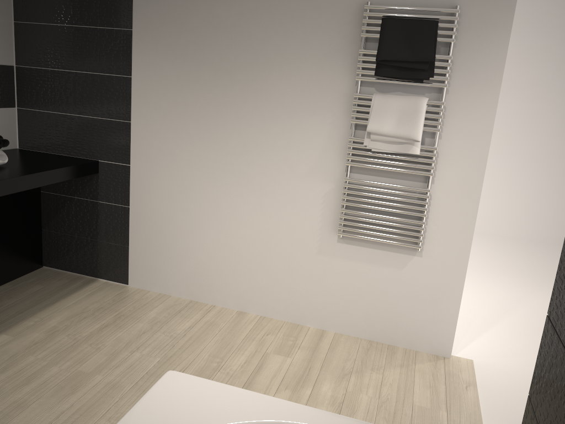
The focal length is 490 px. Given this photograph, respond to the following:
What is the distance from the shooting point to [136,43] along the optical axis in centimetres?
299

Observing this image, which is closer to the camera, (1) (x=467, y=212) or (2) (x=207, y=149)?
(1) (x=467, y=212)

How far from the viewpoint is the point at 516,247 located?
5.09 m

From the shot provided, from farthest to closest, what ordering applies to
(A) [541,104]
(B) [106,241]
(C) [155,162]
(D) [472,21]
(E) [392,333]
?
(A) [541,104] > (B) [106,241] > (C) [155,162] > (E) [392,333] > (D) [472,21]

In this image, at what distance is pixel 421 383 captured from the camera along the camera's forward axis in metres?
2.54

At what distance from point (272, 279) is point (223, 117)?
3.41ft

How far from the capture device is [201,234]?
10.3 feet

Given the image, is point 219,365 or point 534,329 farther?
point 534,329

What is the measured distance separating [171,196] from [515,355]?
2314mm

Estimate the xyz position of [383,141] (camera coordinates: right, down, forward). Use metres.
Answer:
(0.54, -0.29, 2.62)

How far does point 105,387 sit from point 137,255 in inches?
44.6

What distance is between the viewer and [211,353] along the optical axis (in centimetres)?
265

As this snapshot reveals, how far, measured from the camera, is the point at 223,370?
2.51 metres

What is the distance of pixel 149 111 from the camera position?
3.06m

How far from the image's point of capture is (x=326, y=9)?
2.63m

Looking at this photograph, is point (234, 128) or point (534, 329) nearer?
point (234, 128)

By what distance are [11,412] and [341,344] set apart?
66.6 inches

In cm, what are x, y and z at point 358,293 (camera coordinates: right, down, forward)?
(45, 58, 290)

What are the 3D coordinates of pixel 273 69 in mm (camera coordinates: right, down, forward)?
(-49, -716, 2780)

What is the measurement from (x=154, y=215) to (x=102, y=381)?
1147 mm

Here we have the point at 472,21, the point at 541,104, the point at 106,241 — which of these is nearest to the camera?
the point at 472,21

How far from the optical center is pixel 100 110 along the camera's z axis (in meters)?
3.16

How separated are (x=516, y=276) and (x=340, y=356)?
2.29 meters
